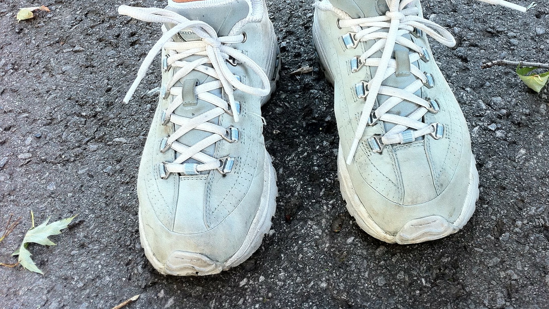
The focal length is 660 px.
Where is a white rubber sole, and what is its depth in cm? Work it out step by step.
Pixel: (412, 226)
Edges: (345, 203), (467, 220)
Size in pixels = √((467 − 345)² + (220 − 203)²) = 123 px
Real size ≈ 9.1 cm
Distance = focal length × real size / size in pixels = 660 × 9.1 / 123 = 48.8 cm
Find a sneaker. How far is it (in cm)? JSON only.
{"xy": [208, 133], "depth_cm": 50.4}
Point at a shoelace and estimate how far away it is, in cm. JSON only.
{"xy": [385, 44], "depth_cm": 51.4}
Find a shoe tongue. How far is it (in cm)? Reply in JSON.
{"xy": [371, 9], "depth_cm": 52.3}
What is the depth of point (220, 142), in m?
0.502
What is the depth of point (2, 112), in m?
0.640
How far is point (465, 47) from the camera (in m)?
0.642
